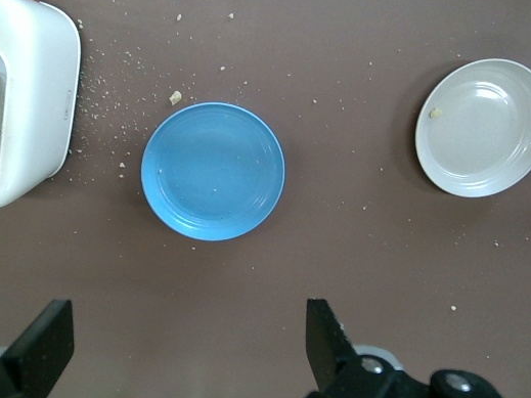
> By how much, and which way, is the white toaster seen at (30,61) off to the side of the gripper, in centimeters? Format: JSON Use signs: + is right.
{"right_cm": -16.8}
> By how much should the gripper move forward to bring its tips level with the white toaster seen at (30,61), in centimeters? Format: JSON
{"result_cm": 22.6}
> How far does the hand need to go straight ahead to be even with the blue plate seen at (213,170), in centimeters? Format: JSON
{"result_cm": 40.9}
